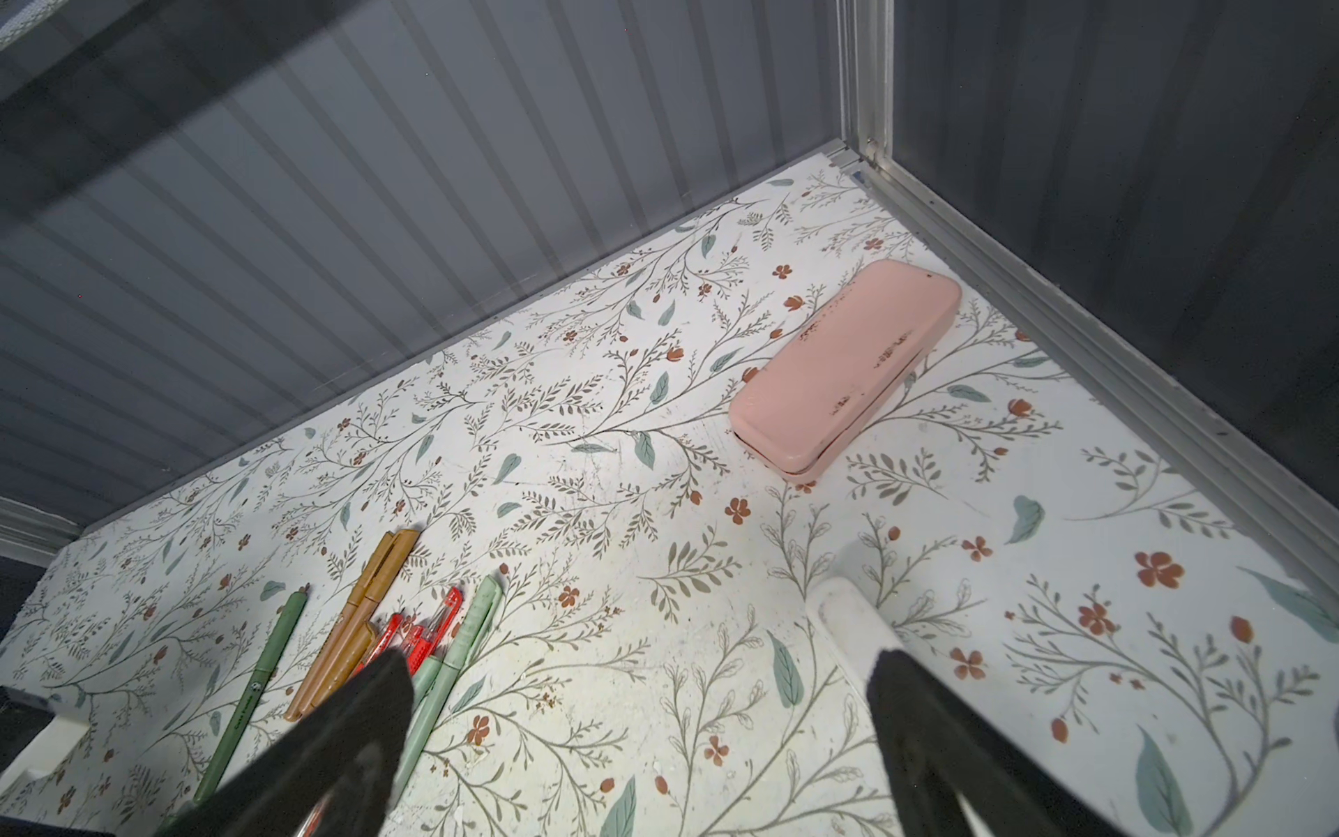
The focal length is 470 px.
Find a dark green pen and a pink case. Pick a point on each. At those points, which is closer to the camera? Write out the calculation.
Dark green pen: at (262, 672), depth ≈ 38.1 cm
Pink case: at (811, 399), depth ≈ 29.8 cm
Compare the depths: 29.8 < 38.1
Closer to the camera: pink case
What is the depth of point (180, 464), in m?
0.653
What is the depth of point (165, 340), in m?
0.528
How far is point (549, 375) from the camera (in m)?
0.457
